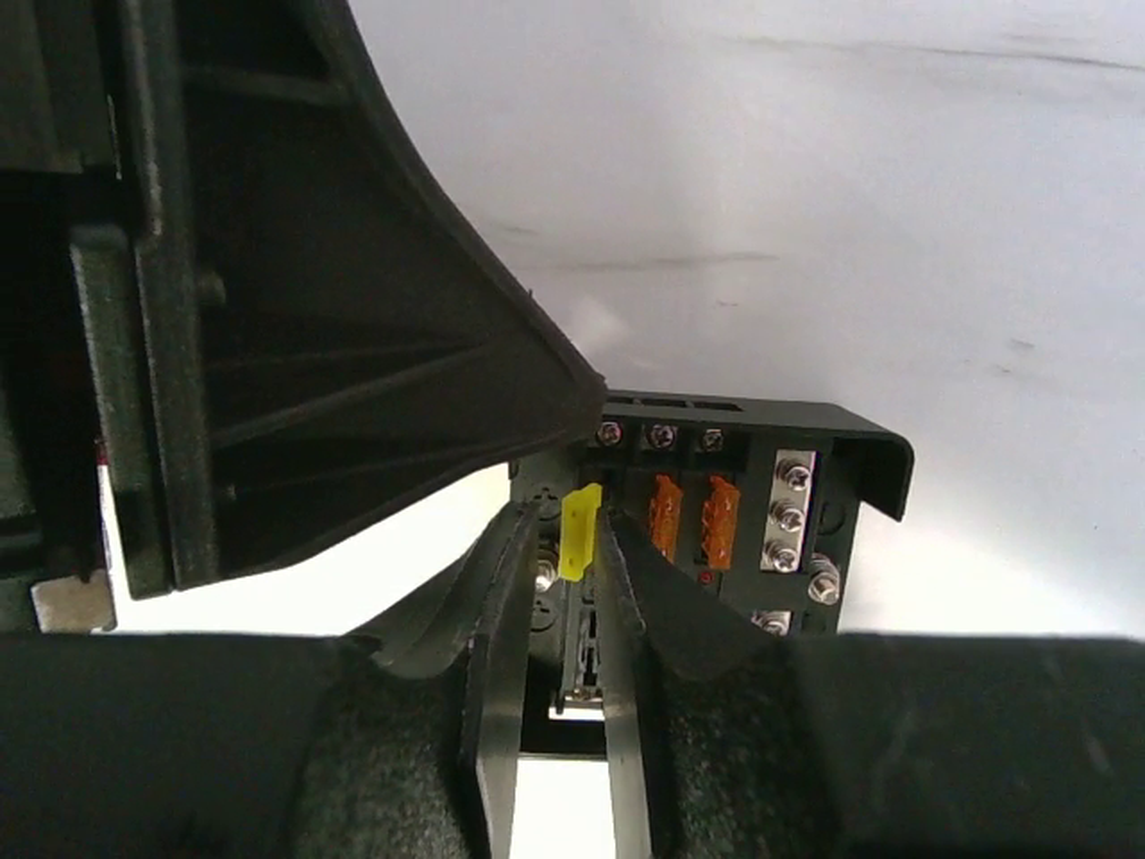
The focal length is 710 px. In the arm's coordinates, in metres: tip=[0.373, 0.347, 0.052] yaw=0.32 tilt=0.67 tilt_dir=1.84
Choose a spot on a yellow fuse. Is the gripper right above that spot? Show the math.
Yellow fuse: at (578, 509)
Going straight down, the gripper lands at: (550, 519)
Gap right in the image ≈ 0.006 m
Gap up in the image ≈ 0.002 m
Image right, in the arm's axes = (cos(yaw), sin(yaw)) = (cos(0.32), sin(0.32)) = (0.949, 0.315)
Image up, in the arm's axes = (-sin(yaw), cos(yaw)) = (-0.315, 0.949)
Move = gap right * image right + gap up * image up = 0.006 * (0.949, 0.315) + 0.002 * (-0.315, 0.949) = (0.005, 0.004) m
Target = tip + move = (0.373, 0.347) + (0.005, 0.004) = (0.378, 0.351) m
Length of the move = sqrt(0.005^2 + 0.004^2) = 0.006 m
Lined up (within 0.02 m)? 0.006 < 0.02, so yes
